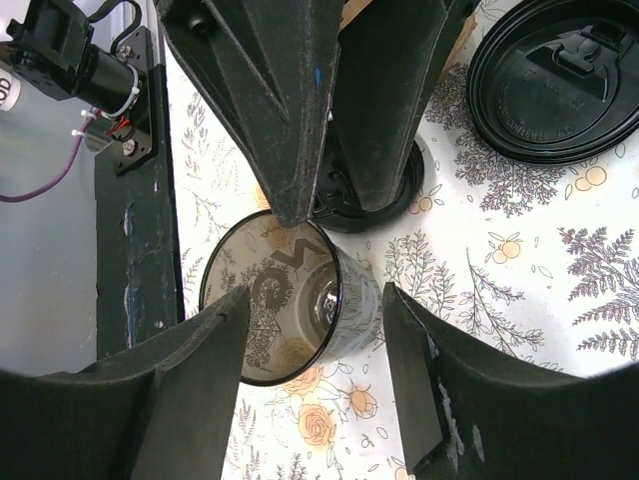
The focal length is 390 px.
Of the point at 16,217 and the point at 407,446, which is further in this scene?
the point at 16,217

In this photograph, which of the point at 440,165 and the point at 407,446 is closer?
the point at 407,446

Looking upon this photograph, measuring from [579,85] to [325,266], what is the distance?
0.584ft

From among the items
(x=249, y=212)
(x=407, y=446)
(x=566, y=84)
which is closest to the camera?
(x=407, y=446)

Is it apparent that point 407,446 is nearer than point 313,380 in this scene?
Yes

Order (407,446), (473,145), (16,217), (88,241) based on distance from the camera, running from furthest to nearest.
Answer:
(16,217) > (88,241) > (473,145) > (407,446)

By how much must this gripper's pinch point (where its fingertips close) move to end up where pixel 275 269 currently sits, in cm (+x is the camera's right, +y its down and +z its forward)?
(-2.7, -0.3, 10.1)

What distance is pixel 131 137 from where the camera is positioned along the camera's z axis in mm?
453

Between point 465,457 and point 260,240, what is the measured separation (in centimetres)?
17.3

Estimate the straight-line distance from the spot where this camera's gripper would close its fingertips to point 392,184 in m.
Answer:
0.055

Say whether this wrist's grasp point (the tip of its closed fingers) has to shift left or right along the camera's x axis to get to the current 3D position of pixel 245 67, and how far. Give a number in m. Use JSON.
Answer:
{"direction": "left", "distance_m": 0.023}

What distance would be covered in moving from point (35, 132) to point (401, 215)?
0.629 meters

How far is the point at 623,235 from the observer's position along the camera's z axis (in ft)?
0.673

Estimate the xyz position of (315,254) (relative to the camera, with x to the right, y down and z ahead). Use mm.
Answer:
(-3, 6, 251)

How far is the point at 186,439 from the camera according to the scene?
0.265 ft

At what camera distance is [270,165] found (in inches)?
5.15

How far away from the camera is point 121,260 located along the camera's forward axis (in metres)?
0.420

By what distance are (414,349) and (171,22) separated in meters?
0.125

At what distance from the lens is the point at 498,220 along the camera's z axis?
0.238 meters

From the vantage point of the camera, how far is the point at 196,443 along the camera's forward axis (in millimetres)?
87

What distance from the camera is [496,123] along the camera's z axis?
9.01 inches

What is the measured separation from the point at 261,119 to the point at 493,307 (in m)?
0.176

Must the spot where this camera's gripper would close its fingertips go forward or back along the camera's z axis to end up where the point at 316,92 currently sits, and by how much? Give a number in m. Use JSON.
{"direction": "back", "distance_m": 0.038}

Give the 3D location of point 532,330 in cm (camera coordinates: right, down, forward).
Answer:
(11.8, 4.8, 21.7)

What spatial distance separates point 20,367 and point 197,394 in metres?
0.536

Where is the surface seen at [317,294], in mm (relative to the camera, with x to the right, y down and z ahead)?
(-2, 36, 282)

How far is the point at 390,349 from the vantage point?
13.6 cm
